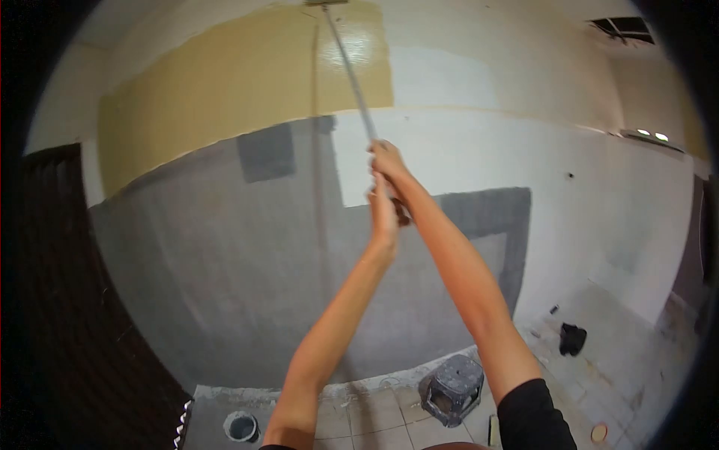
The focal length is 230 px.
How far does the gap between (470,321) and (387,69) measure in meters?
1.152

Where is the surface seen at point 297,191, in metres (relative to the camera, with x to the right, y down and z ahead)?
(-0.339, -0.203, 1.092)

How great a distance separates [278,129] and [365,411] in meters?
1.900

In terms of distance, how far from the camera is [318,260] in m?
1.251

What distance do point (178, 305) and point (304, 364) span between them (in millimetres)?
1451

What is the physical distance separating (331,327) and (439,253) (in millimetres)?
202

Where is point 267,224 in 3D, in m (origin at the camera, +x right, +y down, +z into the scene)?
(-0.508, -0.040, 1.120)

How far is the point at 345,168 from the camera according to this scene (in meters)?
1.114

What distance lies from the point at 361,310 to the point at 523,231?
159.3 centimetres

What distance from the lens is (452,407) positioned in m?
1.055

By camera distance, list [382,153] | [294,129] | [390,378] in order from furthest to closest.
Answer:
1. [390,378]
2. [294,129]
3. [382,153]

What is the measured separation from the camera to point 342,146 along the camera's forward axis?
1076mm

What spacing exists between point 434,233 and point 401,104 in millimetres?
926

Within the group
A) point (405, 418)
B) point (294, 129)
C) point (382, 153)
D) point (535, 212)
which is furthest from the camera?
point (535, 212)

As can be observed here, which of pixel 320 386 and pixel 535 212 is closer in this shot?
pixel 320 386

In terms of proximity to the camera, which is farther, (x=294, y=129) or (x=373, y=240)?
(x=294, y=129)

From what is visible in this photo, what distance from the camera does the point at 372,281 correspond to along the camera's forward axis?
0.361 metres

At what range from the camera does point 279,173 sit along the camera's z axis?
3.408ft

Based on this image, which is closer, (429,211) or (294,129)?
(429,211)

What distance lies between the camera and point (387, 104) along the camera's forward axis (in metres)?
1.037

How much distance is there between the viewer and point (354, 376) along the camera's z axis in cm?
160.6

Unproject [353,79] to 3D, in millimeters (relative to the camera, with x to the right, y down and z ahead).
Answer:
(-33, -404, 511)

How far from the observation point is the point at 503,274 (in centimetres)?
154.6
